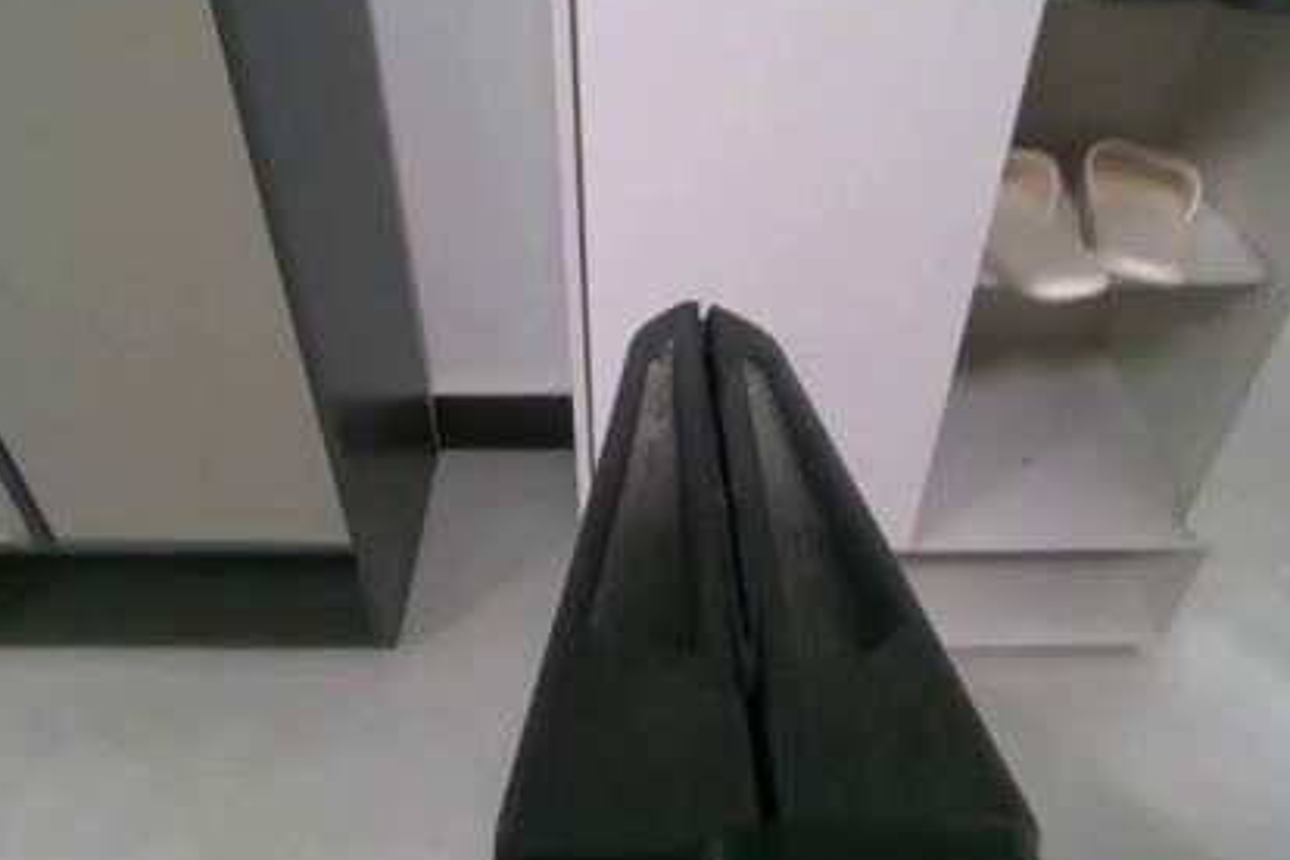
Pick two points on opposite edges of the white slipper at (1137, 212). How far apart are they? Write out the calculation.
True size ≈ 6.8 cm
Edge pixels: (1089, 202), (1189, 223)
Size in pixels = √((1189 - 1089)² + (223 - 202)²) = 102 px
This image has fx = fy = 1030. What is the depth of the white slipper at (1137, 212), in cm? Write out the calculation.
Depth = focal length × true size / size in pixels = 1030 × 6.8 / 102 = 68.7 cm
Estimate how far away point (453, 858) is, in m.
0.74
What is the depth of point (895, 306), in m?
0.61
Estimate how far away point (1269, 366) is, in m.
0.65
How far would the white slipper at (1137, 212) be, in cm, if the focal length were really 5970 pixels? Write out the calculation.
Depth = focal length × true size / size in pixels = 5970 × 6.8 / 102 = 398.0 cm
